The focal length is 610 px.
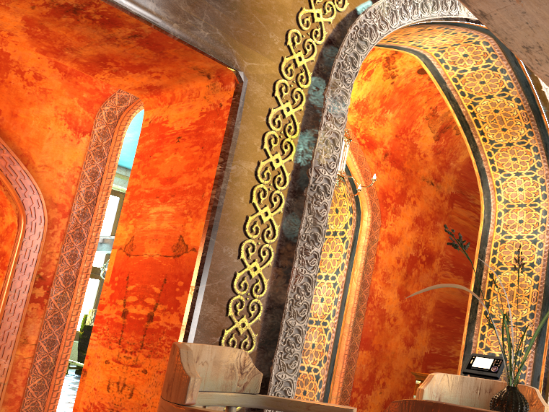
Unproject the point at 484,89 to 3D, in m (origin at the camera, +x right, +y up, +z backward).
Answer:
(2.22, 1.29, -6.51)

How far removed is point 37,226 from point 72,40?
2.78 metres

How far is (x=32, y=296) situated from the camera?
20.8 ft

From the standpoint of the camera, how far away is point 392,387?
928cm

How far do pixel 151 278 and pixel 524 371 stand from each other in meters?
4.38

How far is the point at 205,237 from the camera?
147 inches

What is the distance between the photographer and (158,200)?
14.0 ft

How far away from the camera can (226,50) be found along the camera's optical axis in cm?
383

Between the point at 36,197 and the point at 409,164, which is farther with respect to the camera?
the point at 409,164

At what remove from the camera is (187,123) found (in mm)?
4247

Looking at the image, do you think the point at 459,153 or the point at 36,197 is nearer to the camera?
the point at 36,197

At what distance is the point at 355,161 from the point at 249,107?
5.08 m

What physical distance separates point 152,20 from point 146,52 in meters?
0.39

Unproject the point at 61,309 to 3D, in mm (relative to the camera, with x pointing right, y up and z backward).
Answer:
(-1937, -1004, -6462)

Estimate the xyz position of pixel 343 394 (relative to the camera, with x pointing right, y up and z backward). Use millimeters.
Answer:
(980, -2675, -8628)

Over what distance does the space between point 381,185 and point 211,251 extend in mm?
5919

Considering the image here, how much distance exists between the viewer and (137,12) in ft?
11.6

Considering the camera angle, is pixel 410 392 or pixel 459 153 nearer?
pixel 410 392

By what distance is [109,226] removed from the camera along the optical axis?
15242mm

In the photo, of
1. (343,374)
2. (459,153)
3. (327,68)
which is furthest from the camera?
(459,153)

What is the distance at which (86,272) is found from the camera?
21.5 ft

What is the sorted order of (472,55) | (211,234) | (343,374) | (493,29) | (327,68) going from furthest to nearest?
(343,374), (472,55), (327,68), (211,234), (493,29)

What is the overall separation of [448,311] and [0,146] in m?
7.02
